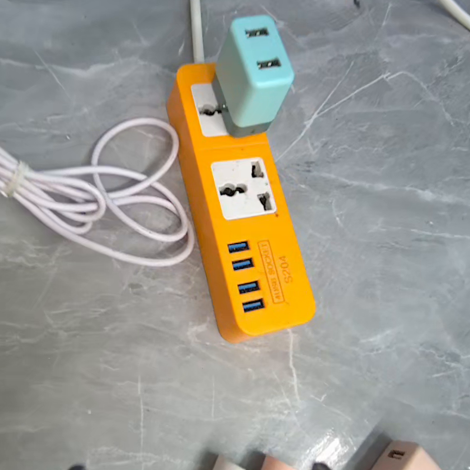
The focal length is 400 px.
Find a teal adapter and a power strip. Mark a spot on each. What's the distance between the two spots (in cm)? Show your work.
Teal adapter: pixel (254, 77), depth ≈ 19.6 cm
Power strip: pixel (262, 295), depth ≈ 21.4 cm
Gap across the image ≈ 10.3 cm
Depth gap = 21.4 - 19.6 = 1.8 cm
Straight-line distance = sqrt(gap across the image^2 + depth gap^2) = sqrt(10.3^2 + 1.8^2) = 10.5 cm
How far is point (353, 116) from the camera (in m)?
0.304
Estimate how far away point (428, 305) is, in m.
0.275
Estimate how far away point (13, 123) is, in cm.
23.9
